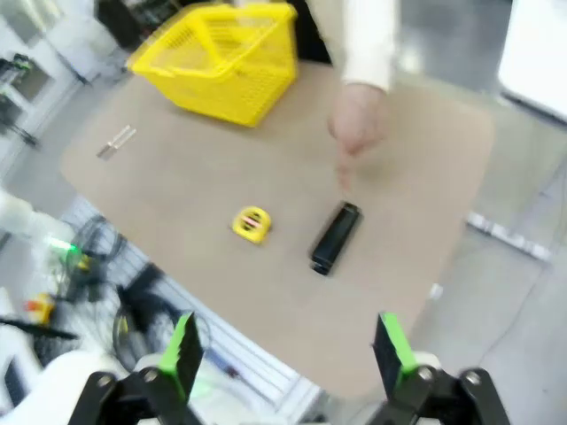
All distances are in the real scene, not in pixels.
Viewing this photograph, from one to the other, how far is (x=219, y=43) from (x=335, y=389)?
2.815 ft

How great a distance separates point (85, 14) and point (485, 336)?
5.08 m

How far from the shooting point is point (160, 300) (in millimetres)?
721

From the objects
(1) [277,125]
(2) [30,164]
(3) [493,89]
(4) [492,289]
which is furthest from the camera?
(2) [30,164]

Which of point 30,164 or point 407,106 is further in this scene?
point 30,164

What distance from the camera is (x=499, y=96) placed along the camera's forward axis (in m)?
1.56

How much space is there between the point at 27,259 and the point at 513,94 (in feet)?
11.09

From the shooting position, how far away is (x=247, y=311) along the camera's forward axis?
0.51 metres

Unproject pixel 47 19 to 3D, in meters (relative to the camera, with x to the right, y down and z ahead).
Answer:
(-2.939, -2.494, 2.640)

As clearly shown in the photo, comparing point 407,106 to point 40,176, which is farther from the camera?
point 40,176

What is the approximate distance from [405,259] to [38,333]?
0.78 metres

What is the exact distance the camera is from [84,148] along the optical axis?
919mm

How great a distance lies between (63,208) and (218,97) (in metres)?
2.42

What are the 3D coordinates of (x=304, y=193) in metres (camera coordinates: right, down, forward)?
(0.038, -0.048, 0.578)

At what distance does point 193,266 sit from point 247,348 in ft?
0.68

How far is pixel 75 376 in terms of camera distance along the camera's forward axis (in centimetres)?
27.7

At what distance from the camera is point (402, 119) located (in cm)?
58.5

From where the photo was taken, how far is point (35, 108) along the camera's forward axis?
314.7 cm

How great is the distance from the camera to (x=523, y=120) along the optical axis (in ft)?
4.65

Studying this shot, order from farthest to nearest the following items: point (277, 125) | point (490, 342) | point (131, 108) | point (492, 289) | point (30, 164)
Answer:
point (30, 164)
point (492, 289)
point (490, 342)
point (131, 108)
point (277, 125)

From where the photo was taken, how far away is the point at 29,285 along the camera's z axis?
931mm

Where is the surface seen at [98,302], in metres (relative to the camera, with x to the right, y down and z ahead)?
(-0.525, 0.235, 0.793)

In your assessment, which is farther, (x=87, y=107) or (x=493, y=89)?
(x=87, y=107)
